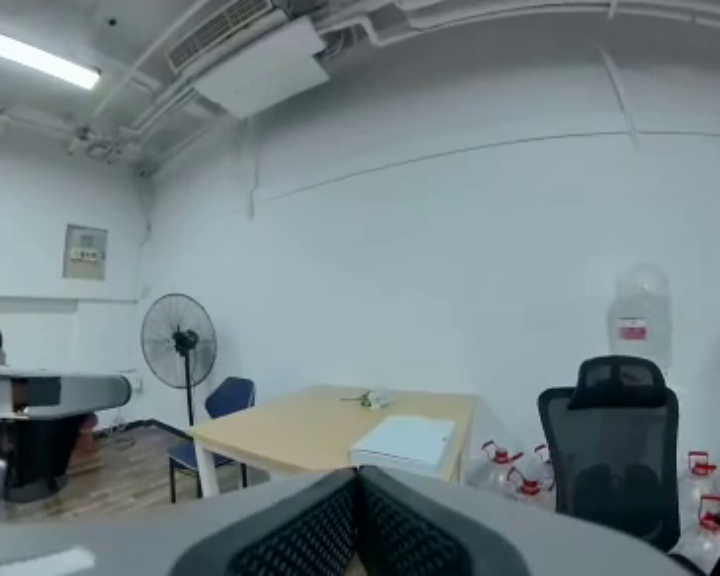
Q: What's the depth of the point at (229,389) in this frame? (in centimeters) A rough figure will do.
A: 176 cm
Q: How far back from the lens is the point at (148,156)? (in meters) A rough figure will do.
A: 2.88 m
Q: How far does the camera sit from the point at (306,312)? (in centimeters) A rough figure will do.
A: 198 cm
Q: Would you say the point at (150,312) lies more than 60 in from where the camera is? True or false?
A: true
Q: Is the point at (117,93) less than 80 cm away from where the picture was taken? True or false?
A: false
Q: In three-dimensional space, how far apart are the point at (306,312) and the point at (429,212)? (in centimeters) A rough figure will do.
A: 101 cm
